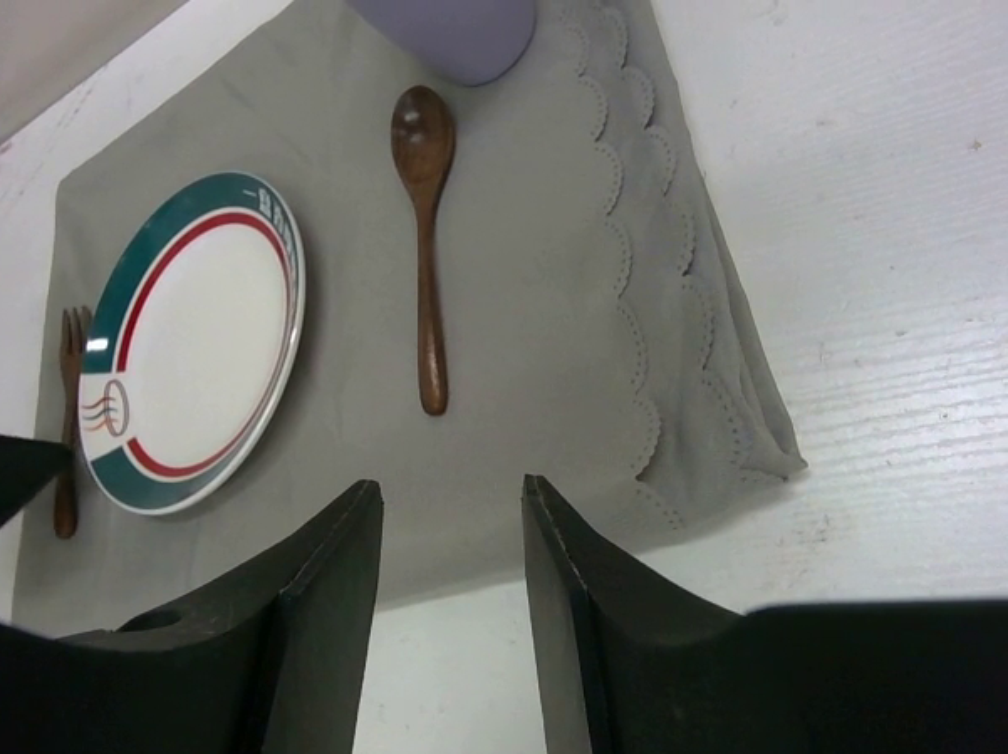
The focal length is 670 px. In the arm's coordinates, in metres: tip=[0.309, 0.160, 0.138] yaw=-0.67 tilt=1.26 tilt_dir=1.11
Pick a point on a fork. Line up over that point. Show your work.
Fork: pixel (74, 319)
Going straight down, the gripper lands at: (630, 543)
Error right in the image ~ -0.371 m
Error up in the image ~ 0.179 m
Image right, in the arm's axes = (cos(yaw), sin(yaw)) = (cos(-0.67), sin(-0.67)) = (0.784, -0.621)
Image up, in the arm's axes = (-sin(yaw), cos(yaw)) = (0.621, 0.784)
Move = error right * image right + error up * image up = -0.371 * (0.784, -0.621) + 0.179 * (0.621, 0.784) = (-0.180, 0.371) m
Target = tip + move = (0.309, 0.160) + (-0.180, 0.371) = (0.129, 0.531) m
Length of the move = sqrt((-0.180)**2 + 0.371**2) = 0.412 m
Lined up already (within 0.02 m)? 0.412 >= 0.02, so no
